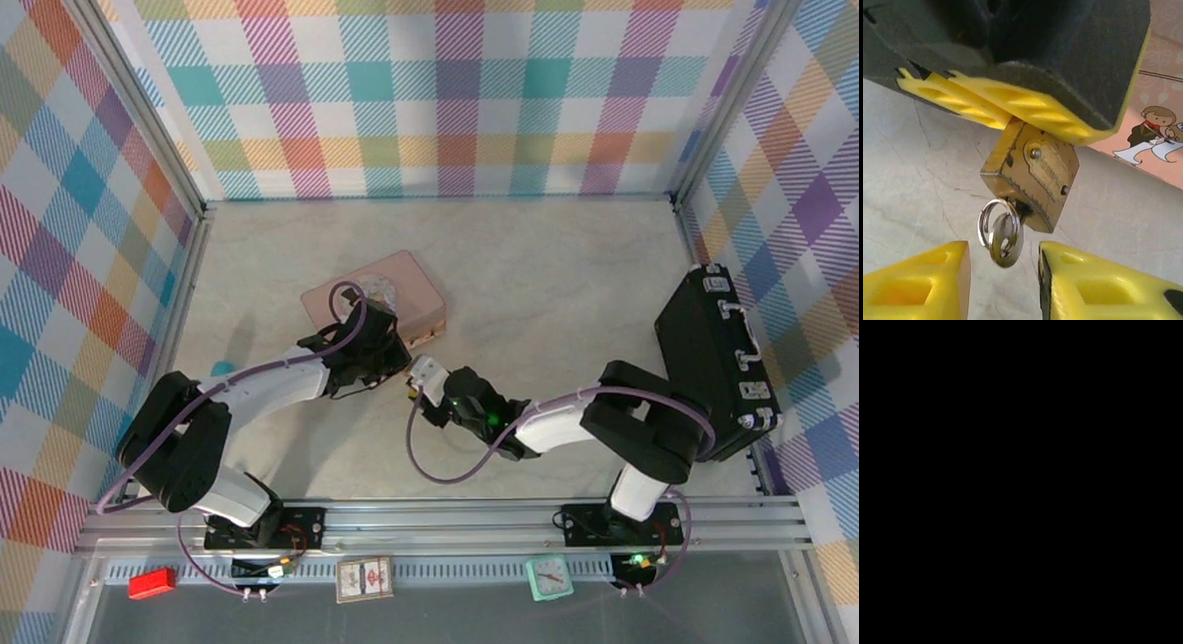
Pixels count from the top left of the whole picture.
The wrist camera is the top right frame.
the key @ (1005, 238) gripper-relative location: 0.0 cm to the right, 0.6 cm up, 0.2 cm forward
